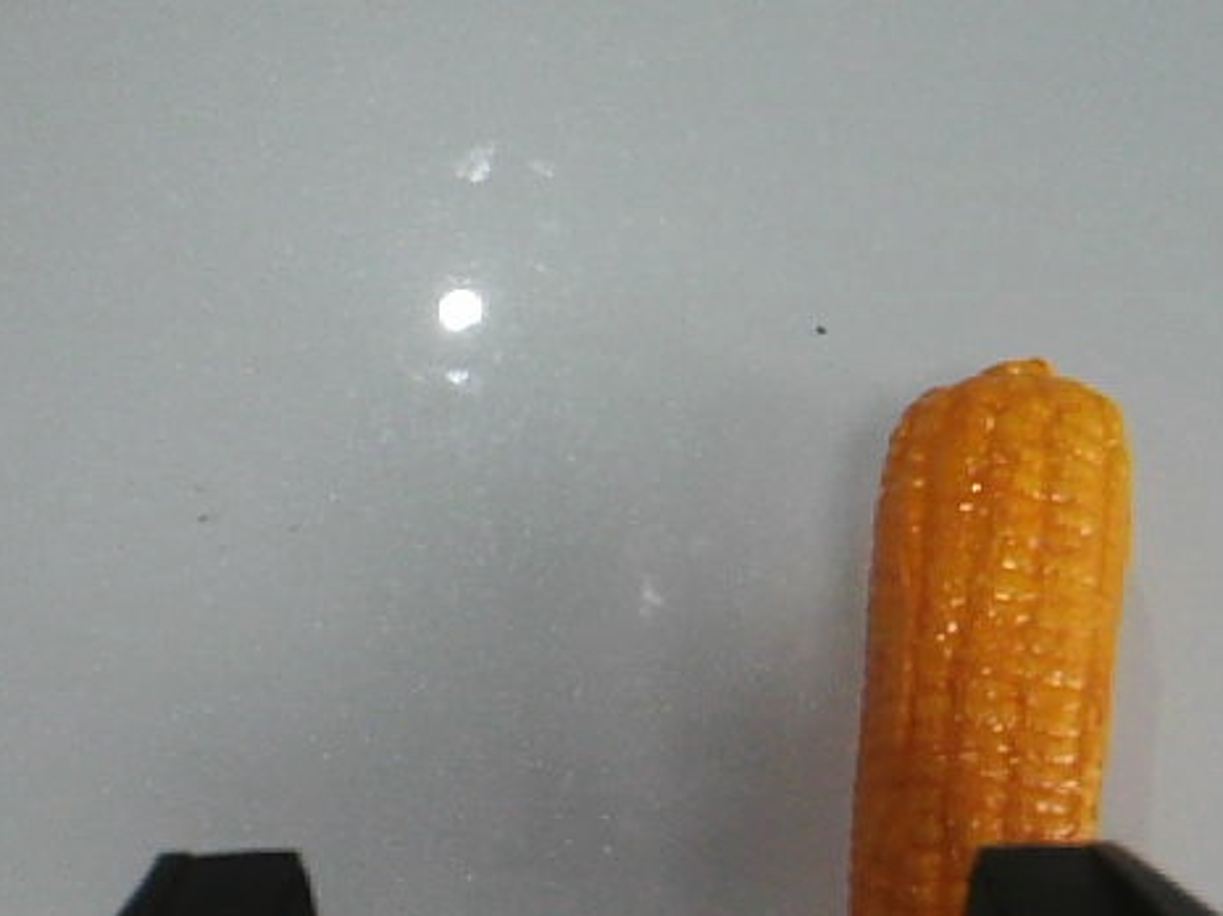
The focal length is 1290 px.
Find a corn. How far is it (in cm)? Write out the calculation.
Position in the image: (1006, 483)
Endpoints: (861, 748), (1100, 768)
Span in pixels = √((1100 - 861)² + (768 - 748)²) = 240 px
Real span ≈ 3.9 cm
Depth = focal length · real span / span in pixels = 1290 · 3.9 / 240 = 21.0 cm
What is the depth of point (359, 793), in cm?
26.3
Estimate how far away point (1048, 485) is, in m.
0.221
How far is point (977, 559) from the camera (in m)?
0.220
